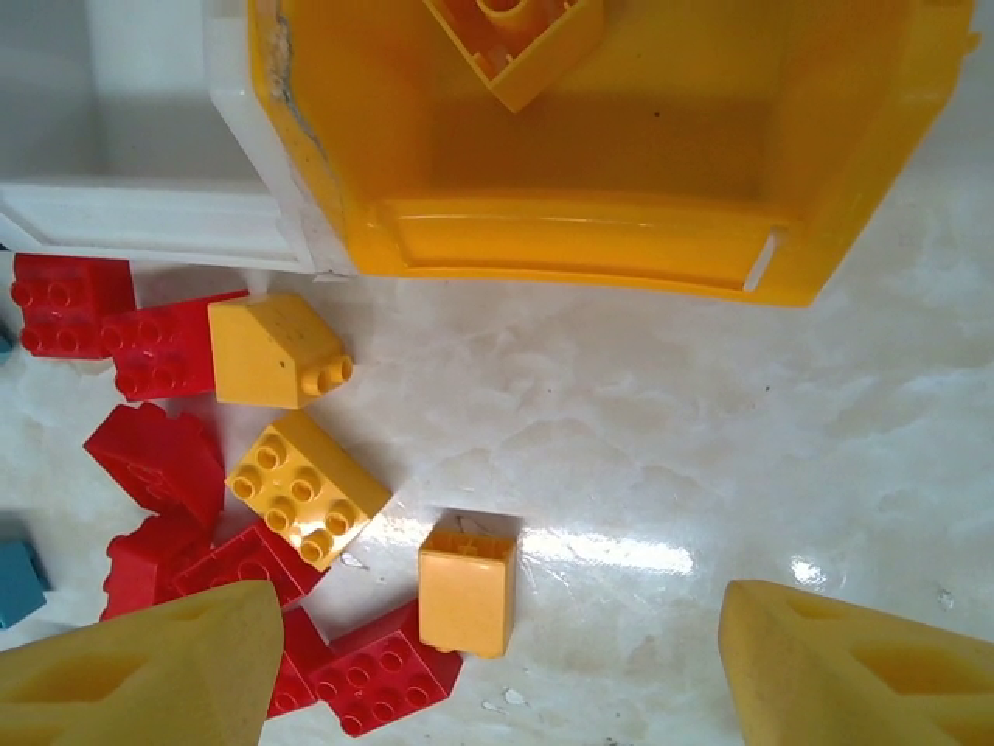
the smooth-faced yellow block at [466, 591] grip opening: 3.3 centimetres
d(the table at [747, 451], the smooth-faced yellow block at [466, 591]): 10.4 centimetres
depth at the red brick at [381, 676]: 22.2 centimetres
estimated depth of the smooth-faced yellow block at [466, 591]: 20.9 centimetres
